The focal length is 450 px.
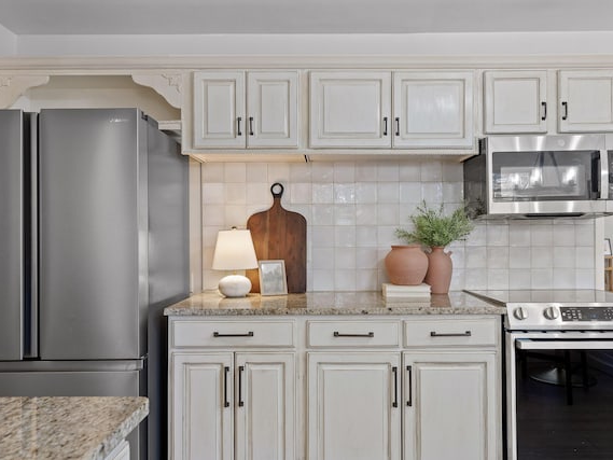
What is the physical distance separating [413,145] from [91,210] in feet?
5.26

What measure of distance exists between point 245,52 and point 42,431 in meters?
2.41

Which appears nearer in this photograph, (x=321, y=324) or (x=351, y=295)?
(x=321, y=324)

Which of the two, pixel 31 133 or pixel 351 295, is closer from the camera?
pixel 31 133

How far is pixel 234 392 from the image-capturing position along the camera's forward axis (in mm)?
2115

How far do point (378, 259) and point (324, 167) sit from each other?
0.66 m

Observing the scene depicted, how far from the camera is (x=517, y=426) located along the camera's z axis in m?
2.03

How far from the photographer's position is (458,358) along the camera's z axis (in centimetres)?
208

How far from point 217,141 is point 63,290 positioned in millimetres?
1019

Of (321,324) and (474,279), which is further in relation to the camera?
(474,279)

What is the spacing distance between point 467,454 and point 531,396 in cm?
40

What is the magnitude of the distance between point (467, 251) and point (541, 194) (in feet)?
1.92

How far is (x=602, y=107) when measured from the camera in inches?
91.1

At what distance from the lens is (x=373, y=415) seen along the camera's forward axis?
2.09 meters

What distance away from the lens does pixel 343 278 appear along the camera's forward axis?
275 cm

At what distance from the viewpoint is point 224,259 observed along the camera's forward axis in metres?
2.54

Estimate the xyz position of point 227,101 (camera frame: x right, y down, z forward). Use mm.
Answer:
(-414, -678, 2372)

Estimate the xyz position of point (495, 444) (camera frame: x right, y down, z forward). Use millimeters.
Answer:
(880, 1000, 2048)

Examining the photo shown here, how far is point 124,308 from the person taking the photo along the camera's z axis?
199cm

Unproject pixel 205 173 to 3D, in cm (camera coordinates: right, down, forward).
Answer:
(-63, -35, 279)

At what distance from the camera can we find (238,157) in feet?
8.44
